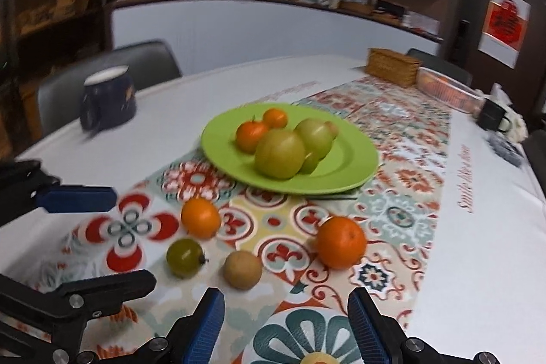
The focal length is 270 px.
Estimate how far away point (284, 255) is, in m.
0.212
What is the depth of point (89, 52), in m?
0.732
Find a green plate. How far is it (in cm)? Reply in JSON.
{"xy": [350, 162], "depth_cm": 30.1}
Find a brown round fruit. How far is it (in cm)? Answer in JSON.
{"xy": [242, 269], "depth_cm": 17.2}
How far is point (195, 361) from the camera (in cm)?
7.7
